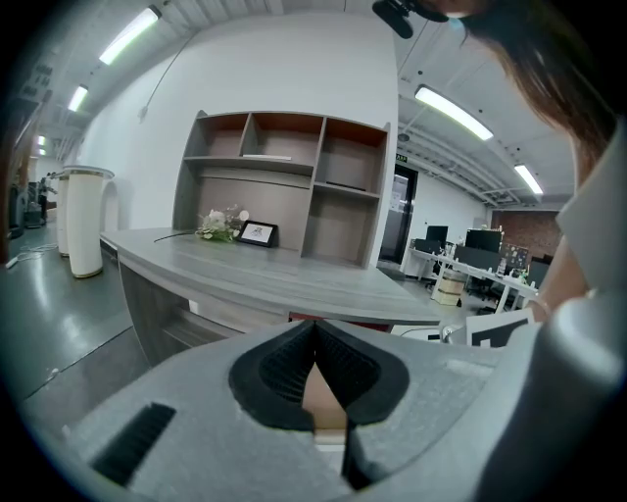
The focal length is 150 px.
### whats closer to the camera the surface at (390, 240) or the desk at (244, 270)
the desk at (244, 270)

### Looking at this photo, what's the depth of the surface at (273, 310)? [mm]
approx. 266 mm

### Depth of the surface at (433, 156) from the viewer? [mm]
approx. 2559 mm

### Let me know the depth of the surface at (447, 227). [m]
approx. 2.245 m

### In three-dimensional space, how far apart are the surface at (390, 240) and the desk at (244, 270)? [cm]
approx. 385.0 cm

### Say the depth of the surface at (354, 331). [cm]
approx. 8.4 cm

